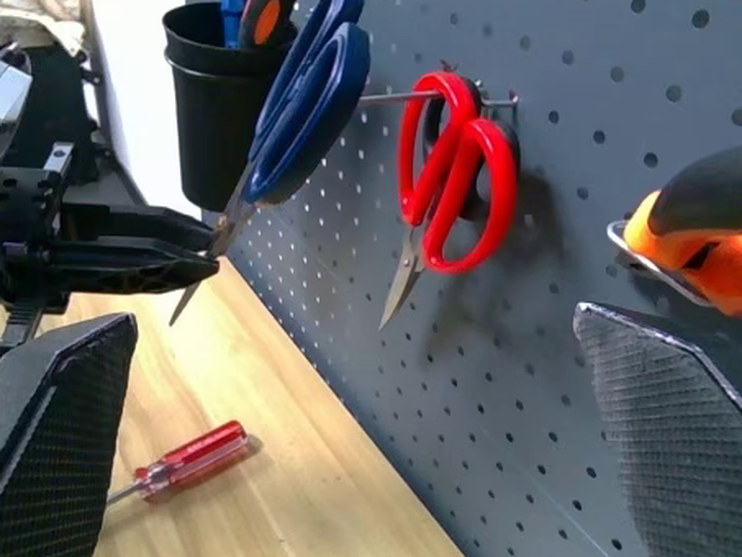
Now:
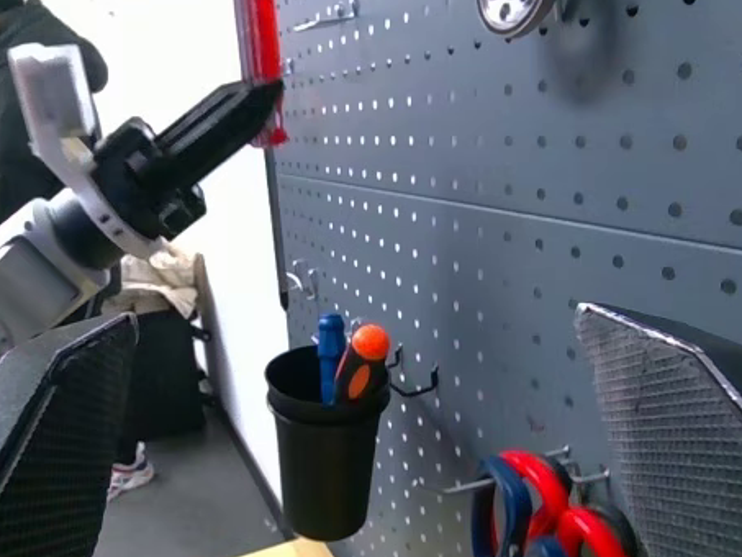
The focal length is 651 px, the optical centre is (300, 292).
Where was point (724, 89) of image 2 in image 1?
out of view
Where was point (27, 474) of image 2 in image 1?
on the gripper
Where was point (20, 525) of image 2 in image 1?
on the gripper
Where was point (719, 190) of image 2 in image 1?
out of view
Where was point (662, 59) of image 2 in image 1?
out of view
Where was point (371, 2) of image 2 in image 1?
out of view
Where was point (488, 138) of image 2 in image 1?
out of view
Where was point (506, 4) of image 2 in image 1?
out of view
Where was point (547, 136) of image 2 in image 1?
out of view
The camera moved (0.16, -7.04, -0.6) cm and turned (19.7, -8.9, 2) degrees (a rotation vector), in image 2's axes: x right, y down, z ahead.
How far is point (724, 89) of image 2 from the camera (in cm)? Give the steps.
Match in image 1: out of view, so can't triangulate
Estimated depth ≈ 20.7 cm
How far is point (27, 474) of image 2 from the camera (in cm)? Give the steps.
Match in image 1: it moves with the camera, so can't triangulate
Estimated depth ≈ 6.5 cm
